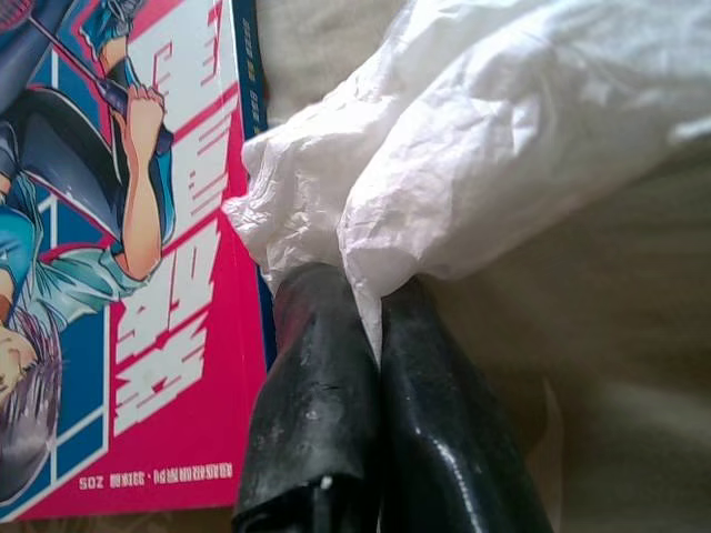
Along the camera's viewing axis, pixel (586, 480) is 10.1 centimetres out.
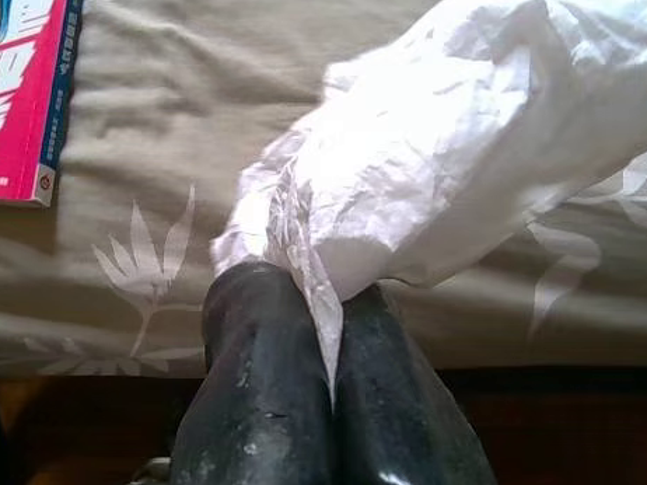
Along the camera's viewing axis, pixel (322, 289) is 6.9 centimetres out.
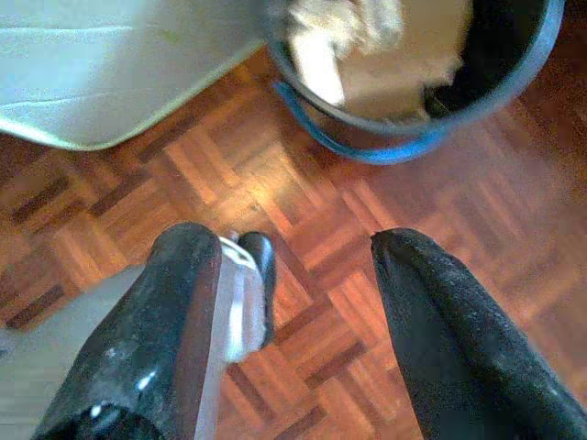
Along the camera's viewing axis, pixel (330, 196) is 66.2 centimetres out.
